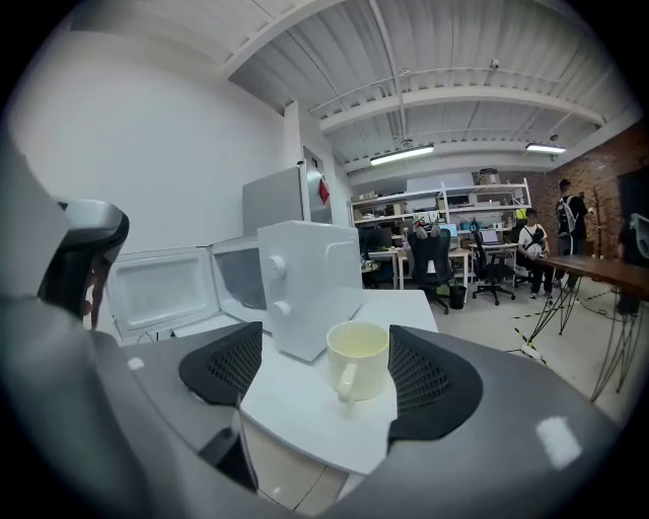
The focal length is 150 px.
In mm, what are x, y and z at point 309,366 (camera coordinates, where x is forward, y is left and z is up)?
(217, 24, -179)

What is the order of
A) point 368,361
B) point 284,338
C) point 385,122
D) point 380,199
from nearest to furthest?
1. point 368,361
2. point 284,338
3. point 385,122
4. point 380,199

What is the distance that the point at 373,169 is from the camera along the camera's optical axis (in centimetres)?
300.1

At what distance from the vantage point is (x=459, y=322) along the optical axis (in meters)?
1.154

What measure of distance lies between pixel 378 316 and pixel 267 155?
1564mm

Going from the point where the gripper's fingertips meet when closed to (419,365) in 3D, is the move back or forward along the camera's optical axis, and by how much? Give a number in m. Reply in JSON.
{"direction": "back", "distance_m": 0.053}

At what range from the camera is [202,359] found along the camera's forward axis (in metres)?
0.043

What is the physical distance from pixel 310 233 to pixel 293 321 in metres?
0.137

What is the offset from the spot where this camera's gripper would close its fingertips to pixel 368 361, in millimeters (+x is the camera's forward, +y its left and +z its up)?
(31, -53, -56)

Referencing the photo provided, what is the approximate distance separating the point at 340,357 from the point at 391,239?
8.595ft

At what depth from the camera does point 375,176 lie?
3012 millimetres

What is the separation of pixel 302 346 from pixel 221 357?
19.5 centimetres

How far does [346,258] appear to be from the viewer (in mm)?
337

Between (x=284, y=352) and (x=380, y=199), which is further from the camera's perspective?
(x=380, y=199)

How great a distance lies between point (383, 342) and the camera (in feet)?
0.580

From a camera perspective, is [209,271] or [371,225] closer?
[209,271]

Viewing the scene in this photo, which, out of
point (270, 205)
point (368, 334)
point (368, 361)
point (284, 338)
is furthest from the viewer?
point (270, 205)

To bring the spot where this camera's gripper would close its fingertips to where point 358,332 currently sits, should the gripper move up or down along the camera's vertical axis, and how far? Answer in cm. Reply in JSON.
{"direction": "down", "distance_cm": 5.4}

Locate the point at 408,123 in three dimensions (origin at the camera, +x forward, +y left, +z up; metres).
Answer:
(1.662, -1.234, 1.973)

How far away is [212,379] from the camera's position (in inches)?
1.74

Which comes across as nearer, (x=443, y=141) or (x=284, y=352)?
(x=284, y=352)

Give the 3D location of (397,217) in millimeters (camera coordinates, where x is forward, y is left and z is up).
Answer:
(2643, -1345, 728)

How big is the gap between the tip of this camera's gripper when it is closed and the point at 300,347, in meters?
0.151

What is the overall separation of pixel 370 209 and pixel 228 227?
2.829m

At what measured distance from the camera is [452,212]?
2.108 meters

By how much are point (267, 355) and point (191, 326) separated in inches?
11.92

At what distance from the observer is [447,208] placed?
210.6 centimetres
